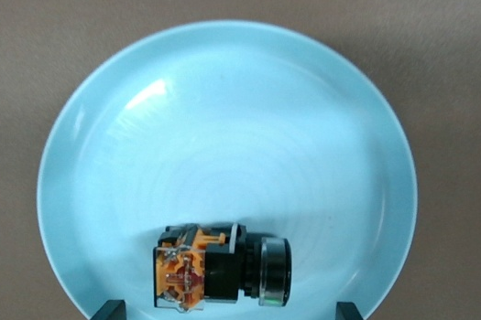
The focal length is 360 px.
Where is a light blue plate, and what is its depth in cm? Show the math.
Pixel: (216, 121)
Edge pixels: (38, 197), (416, 197)
Size in the image = 416 − 38 = 378 px
Real size ≈ 18.3 cm
Depth = focal length × real size / size in the image = 360 × 18.3 / 378 = 17.4 cm
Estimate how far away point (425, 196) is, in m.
0.199
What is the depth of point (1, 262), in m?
0.198
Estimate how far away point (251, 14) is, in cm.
16.8
